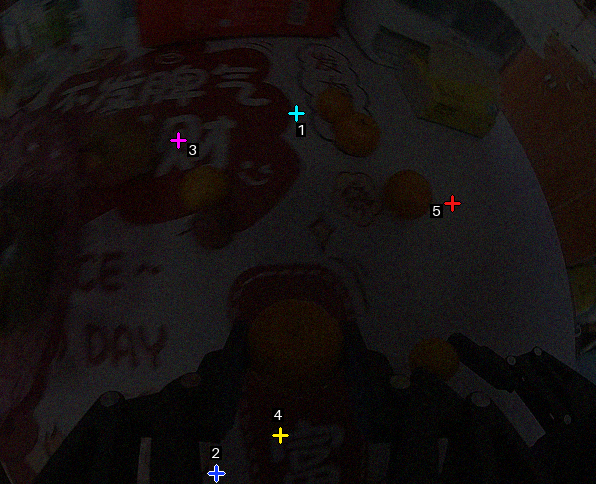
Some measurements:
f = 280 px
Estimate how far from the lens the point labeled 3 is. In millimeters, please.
The camera is 228 millimeters from the point labeled 3.
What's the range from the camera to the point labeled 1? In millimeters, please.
It's roughly 269 millimeters from the lens.
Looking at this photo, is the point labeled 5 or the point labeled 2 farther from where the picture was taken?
The point labeled 5, it's more distant.
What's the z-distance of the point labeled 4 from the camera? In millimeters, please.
Somewhere near 162 millimeters.
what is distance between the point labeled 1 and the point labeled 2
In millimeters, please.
About 333 millimeters.
